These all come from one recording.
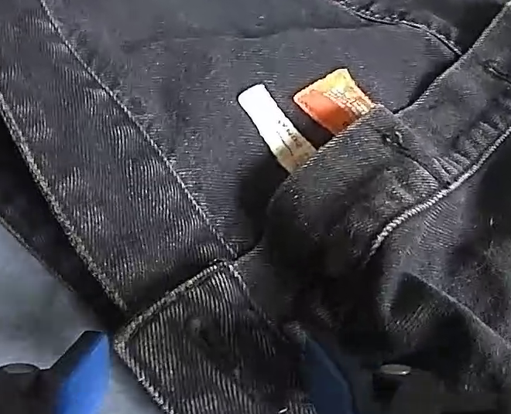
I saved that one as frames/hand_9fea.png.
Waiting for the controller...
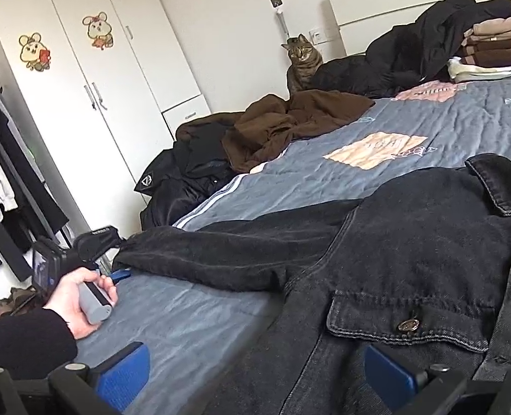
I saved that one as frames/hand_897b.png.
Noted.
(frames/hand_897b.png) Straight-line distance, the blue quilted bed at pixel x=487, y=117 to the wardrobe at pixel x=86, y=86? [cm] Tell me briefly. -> 187.7 cm
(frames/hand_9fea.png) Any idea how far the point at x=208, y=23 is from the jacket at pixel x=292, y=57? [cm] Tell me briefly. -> Around 4.0 cm.
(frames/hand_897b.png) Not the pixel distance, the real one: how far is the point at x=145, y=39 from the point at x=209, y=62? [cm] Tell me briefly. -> Around 44.9 cm, point to point.
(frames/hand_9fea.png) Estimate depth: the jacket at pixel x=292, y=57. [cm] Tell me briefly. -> It's 24.6 cm away.
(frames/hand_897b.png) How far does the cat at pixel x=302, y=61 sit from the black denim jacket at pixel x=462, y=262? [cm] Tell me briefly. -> About 138.5 cm, straight-line.
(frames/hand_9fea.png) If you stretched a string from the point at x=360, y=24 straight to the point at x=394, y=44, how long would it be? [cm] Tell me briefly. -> Somewhere around 2.7 cm.
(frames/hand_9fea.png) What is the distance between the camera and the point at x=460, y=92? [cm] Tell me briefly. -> Looks like 25.8 cm.
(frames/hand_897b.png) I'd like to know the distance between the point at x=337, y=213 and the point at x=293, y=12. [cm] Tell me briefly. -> roughly 170.8 cm
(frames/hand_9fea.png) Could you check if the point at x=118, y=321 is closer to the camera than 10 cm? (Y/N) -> N.
